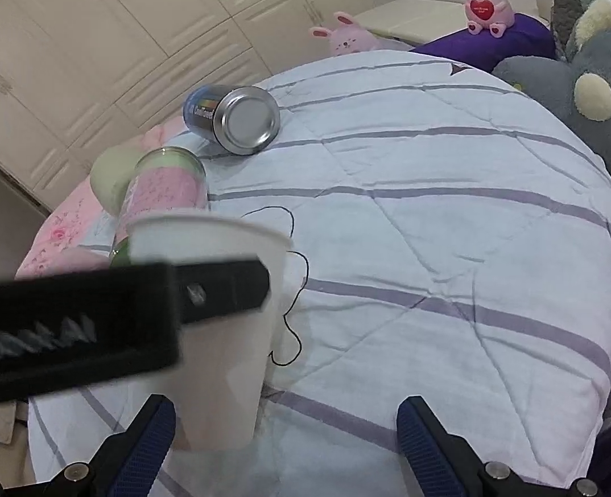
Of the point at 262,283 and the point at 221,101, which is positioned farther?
the point at 221,101

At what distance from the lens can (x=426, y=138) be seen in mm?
212

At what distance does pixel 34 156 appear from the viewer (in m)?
1.564

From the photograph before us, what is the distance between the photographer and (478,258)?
143mm

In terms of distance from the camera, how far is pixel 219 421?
120mm

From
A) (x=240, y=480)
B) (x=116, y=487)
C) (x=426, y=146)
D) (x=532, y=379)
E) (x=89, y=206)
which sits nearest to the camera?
(x=116, y=487)

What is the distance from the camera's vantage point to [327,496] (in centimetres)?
10.5

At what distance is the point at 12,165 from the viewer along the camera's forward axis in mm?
1531

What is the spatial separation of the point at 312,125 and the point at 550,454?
28.0cm

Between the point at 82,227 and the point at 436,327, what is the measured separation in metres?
1.158

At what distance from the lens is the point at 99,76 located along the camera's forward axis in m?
1.470

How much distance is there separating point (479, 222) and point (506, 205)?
18 mm

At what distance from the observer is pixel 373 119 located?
25.2 cm

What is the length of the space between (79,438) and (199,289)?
19.8cm

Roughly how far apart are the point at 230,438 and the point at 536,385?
12.1 cm

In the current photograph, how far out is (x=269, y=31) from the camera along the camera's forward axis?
5.320 feet

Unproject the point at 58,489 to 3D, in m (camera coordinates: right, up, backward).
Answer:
(-0.056, -0.052, -0.050)

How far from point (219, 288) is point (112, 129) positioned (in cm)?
201.9

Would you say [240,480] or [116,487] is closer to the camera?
[116,487]

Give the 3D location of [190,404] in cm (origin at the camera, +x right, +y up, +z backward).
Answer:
(-4.2, -5.7, -11.5)

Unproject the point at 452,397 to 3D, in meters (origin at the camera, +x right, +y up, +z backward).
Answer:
(0.055, -0.052, -0.111)

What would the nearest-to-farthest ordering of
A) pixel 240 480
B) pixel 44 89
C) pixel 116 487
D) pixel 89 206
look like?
1. pixel 116 487
2. pixel 240 480
3. pixel 89 206
4. pixel 44 89

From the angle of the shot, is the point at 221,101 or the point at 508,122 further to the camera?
the point at 221,101
